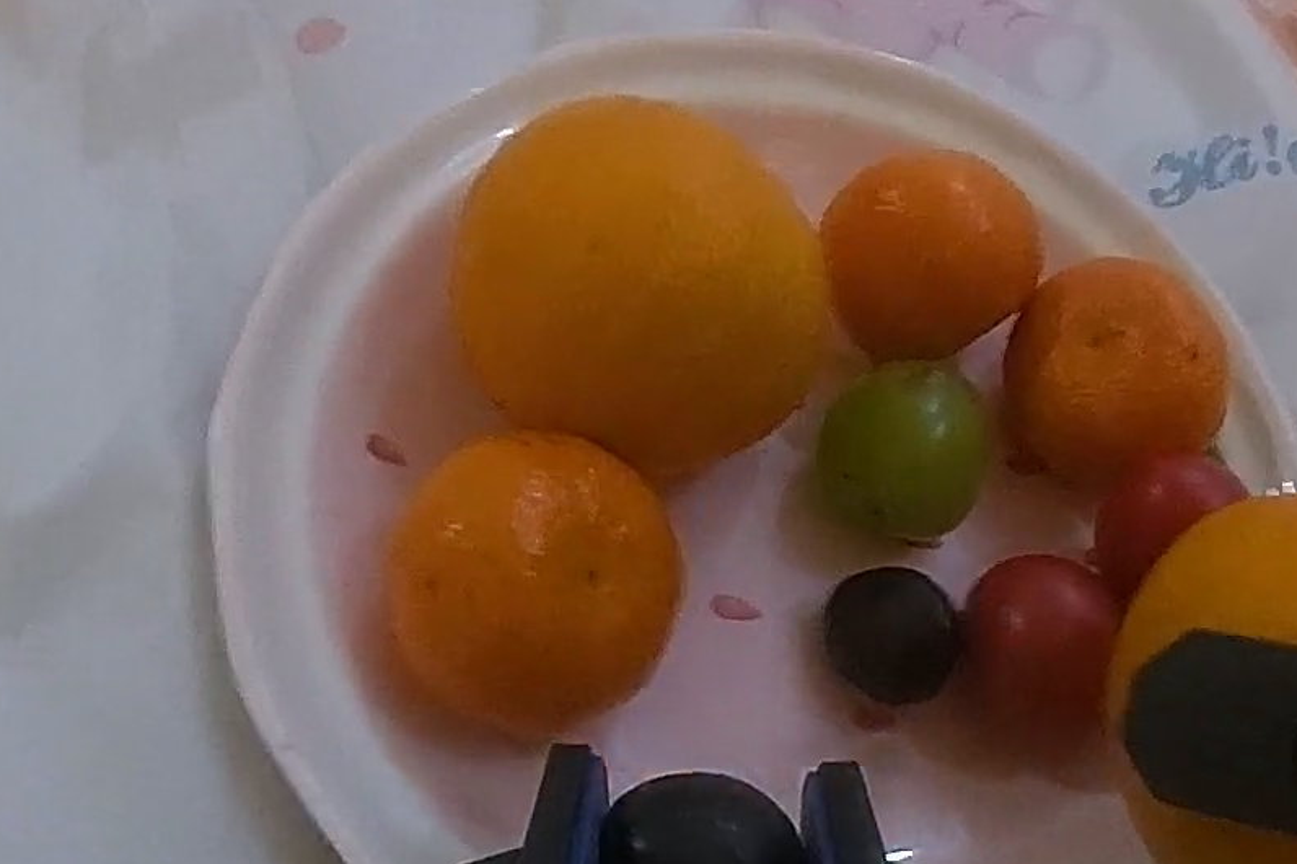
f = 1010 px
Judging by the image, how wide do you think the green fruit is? 3 centimeters.
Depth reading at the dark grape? 16 centimeters.
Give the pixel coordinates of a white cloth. (x=39, y=139)
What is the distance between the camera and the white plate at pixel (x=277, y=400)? 15 centimeters.
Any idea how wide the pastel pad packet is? I can't spot any pastel pad packet.
